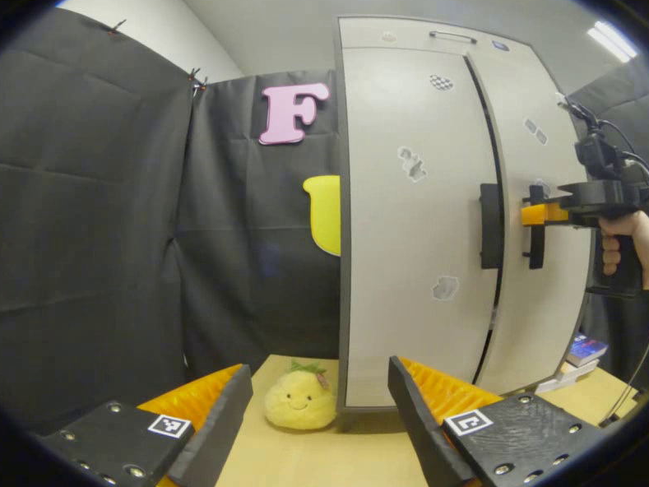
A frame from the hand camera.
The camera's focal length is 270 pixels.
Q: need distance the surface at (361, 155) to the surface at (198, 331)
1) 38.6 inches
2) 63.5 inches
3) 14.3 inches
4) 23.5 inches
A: 1
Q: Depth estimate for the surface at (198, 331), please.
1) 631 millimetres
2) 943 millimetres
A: 2
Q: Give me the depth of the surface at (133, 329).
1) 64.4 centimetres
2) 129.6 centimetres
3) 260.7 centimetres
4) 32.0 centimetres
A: 1
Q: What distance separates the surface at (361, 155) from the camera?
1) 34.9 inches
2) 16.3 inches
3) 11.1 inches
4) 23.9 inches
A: 2
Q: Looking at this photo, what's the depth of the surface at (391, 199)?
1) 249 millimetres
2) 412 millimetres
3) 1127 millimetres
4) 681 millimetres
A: 2
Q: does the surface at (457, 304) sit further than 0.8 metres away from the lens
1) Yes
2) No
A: 2
